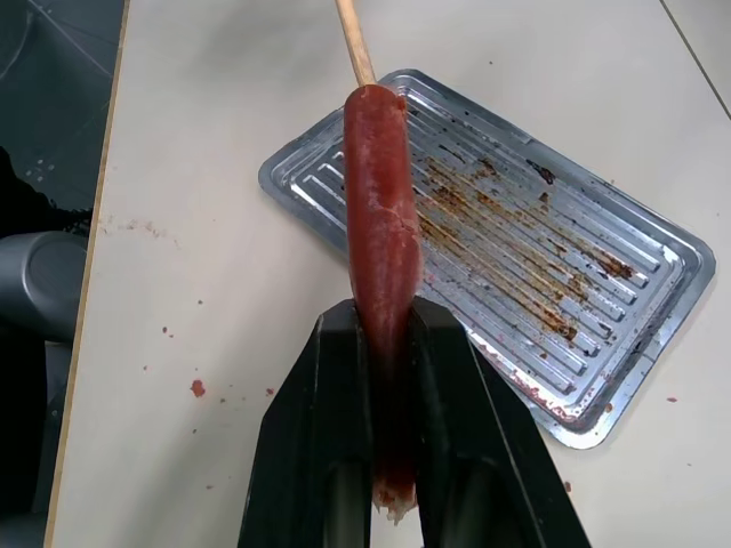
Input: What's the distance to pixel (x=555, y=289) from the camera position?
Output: The camera is 23.4 cm from pixel (x=555, y=289).
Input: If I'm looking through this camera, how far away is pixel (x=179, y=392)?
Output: I'd estimate 22.0 cm.
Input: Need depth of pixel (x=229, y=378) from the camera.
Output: Roughly 22.2 cm from the viewpoint.
